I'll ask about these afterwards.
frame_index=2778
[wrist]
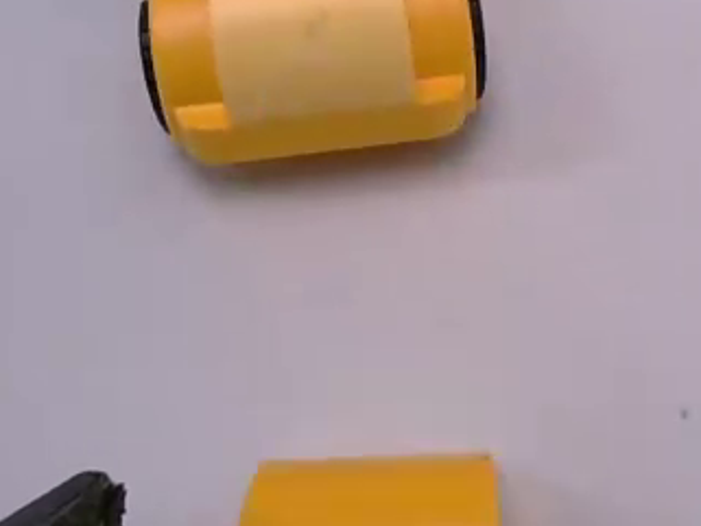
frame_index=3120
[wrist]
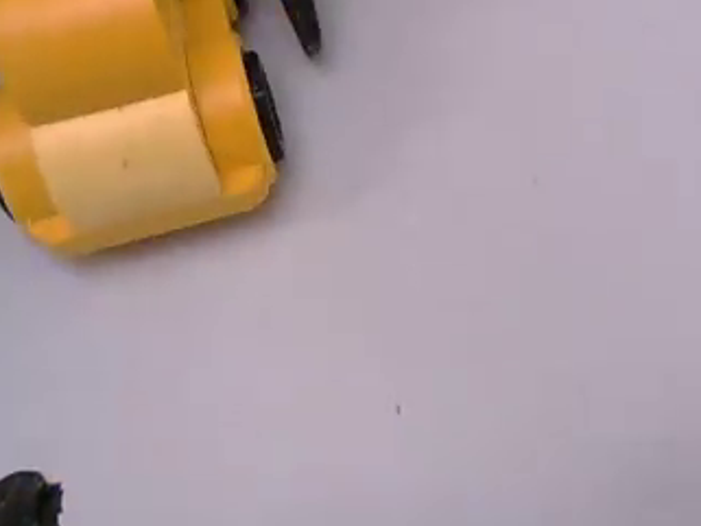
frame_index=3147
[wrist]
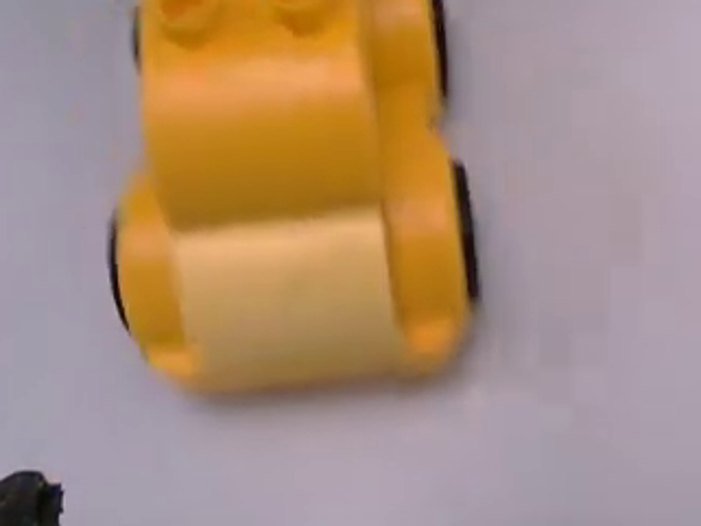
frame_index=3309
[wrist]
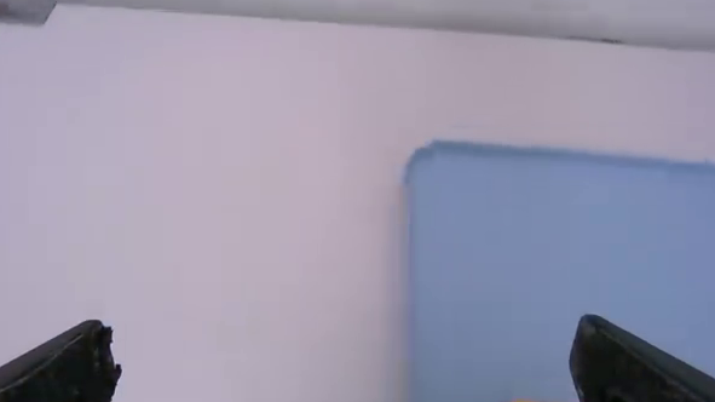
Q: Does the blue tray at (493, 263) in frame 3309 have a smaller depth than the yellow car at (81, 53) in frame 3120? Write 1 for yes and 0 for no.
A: 0
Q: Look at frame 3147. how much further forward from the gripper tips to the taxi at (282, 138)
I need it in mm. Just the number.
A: 48
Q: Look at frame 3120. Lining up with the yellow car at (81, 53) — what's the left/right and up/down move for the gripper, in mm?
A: 75 left / 28 up
